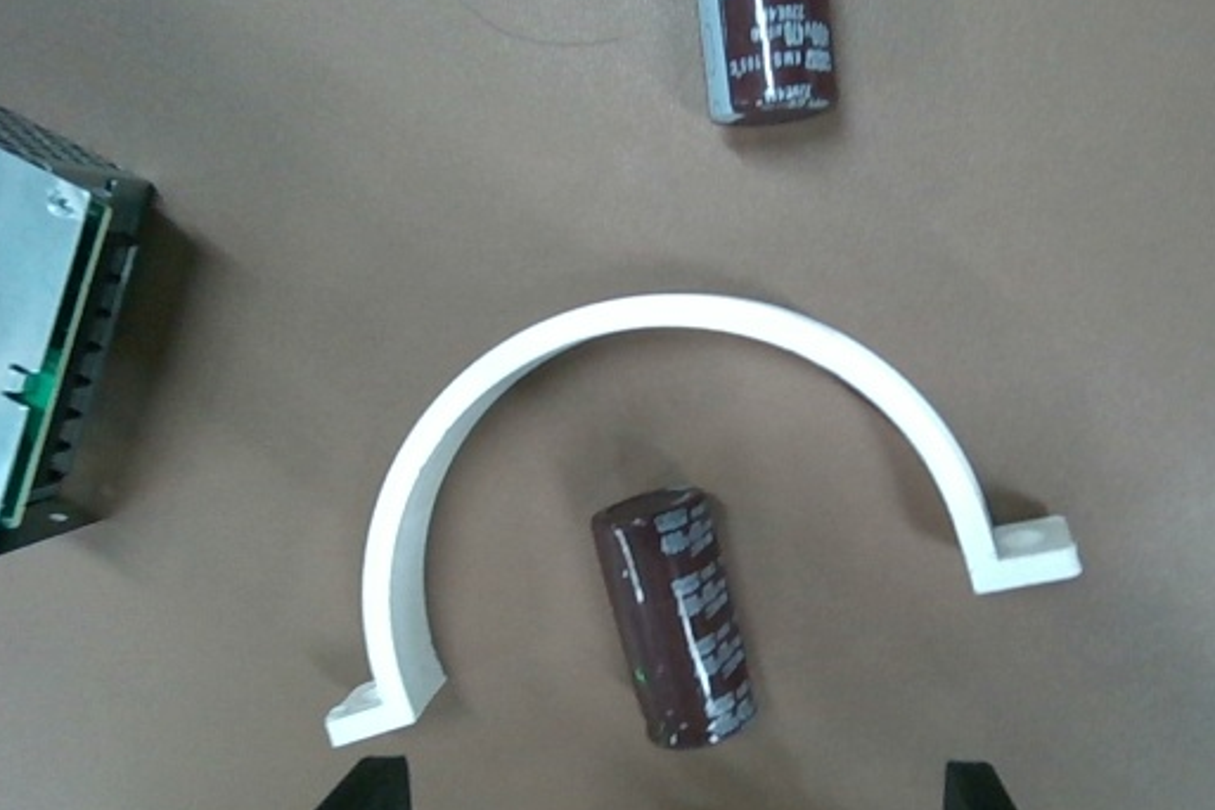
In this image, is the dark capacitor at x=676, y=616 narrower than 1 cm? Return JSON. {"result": false}
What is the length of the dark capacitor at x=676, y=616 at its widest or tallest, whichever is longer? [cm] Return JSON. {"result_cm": 6.4}
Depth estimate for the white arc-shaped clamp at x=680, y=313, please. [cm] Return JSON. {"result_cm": 21.3}
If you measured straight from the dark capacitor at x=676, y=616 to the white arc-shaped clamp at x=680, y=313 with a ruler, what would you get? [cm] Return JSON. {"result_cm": 7.3}
